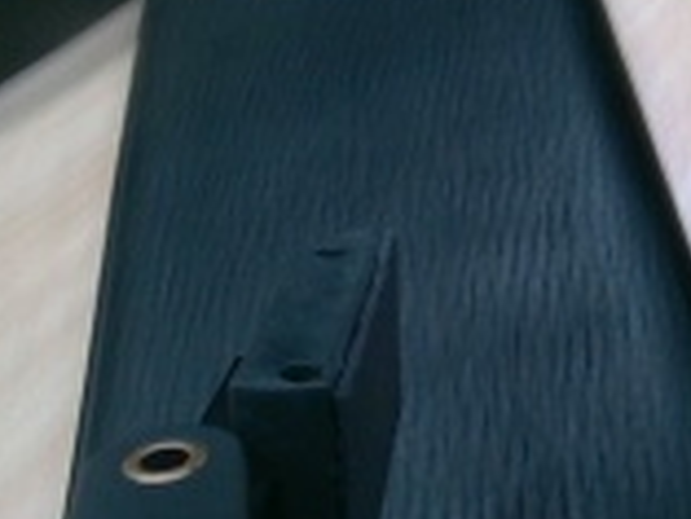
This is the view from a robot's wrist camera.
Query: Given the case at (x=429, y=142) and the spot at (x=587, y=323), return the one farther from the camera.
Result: the case at (x=429, y=142)
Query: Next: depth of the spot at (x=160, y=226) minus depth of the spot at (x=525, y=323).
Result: ~2.8 cm
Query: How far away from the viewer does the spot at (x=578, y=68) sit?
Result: ~17.9 cm
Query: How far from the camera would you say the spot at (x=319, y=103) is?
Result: ~18.7 cm
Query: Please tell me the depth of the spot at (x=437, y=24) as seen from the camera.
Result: ~19.5 cm
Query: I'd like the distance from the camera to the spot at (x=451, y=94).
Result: ~18.1 cm
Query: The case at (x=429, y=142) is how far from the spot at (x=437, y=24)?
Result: ~3.3 cm
